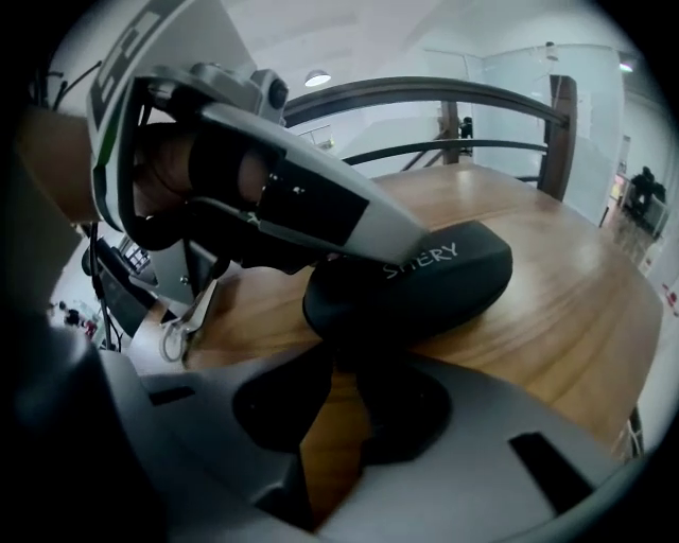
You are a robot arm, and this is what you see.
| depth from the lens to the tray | no tray in this image |
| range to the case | 3.0 inches |
